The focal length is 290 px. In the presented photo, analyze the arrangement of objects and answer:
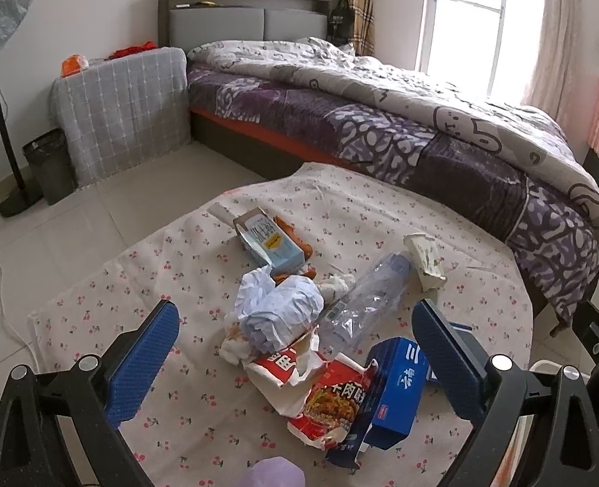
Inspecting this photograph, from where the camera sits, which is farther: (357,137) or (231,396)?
(357,137)

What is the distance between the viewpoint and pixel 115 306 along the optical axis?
0.34 meters

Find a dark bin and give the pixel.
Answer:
[48, 165]

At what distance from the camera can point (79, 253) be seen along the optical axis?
76.2 centimetres

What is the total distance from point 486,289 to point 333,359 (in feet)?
0.96

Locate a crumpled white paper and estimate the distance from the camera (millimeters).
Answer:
[278, 310], 287 millimeters

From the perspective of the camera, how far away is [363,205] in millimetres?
542

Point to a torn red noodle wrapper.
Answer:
[325, 399]

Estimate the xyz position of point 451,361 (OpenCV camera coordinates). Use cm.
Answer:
(5.0, 4.0, 8.0)

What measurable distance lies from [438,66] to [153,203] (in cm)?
264.4

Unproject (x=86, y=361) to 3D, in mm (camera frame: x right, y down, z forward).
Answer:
(-65, 38, 65)

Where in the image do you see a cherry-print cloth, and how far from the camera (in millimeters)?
(184,422), 245 millimeters

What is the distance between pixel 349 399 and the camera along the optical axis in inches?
9.73

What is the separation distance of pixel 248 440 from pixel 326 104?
855mm

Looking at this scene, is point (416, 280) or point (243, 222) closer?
point (416, 280)

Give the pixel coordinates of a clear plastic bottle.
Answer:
(366,296)

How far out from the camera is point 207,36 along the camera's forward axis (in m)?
1.35

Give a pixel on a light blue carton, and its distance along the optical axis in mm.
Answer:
[271, 246], 416 mm

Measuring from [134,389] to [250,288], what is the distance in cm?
22.9

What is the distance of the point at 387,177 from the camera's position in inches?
26.97

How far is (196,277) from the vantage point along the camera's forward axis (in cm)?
39.8

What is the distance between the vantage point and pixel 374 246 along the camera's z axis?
18.39 inches

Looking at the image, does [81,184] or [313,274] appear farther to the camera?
[81,184]
